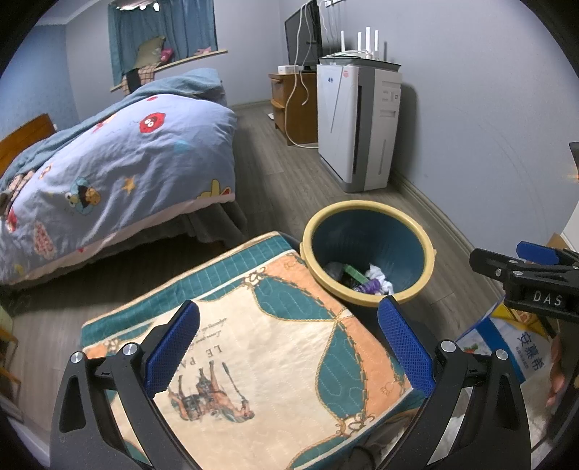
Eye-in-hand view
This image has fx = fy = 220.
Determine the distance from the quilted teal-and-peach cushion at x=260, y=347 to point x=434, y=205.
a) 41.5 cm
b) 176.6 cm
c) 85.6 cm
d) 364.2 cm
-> c
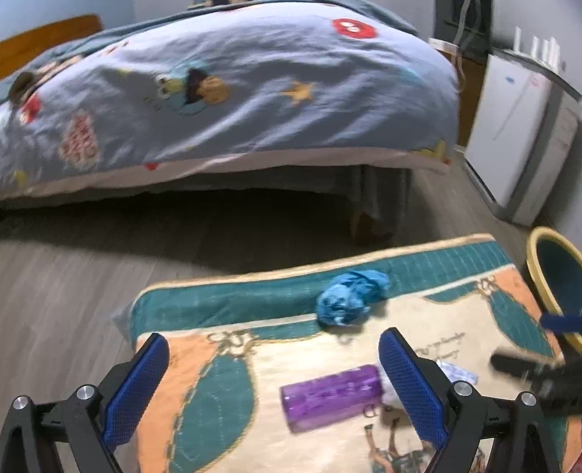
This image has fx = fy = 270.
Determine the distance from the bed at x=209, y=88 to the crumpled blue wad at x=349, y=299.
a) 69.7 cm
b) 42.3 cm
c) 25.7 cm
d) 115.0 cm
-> b
